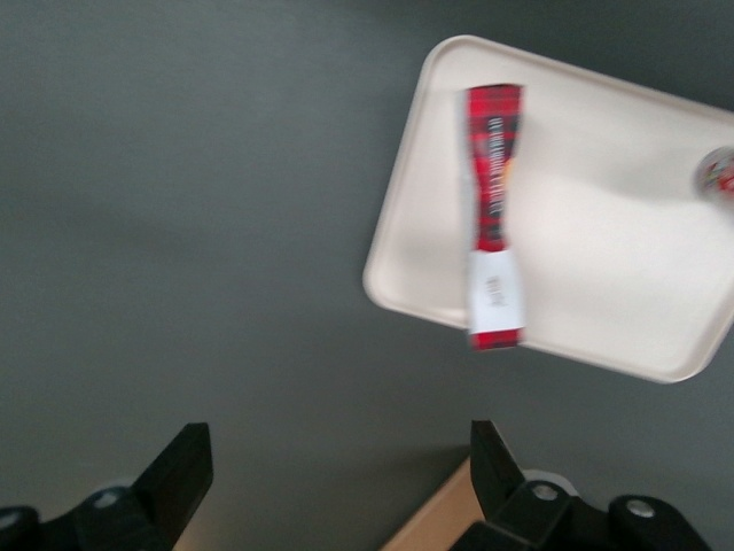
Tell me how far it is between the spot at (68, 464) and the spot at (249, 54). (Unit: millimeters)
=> about 553 mm
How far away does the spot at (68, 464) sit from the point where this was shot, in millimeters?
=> about 574 mm
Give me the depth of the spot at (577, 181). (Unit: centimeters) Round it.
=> about 42 cm
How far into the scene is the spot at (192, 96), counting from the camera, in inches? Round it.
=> about 17 in
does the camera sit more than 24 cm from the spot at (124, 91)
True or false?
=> true
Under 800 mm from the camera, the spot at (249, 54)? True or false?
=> true
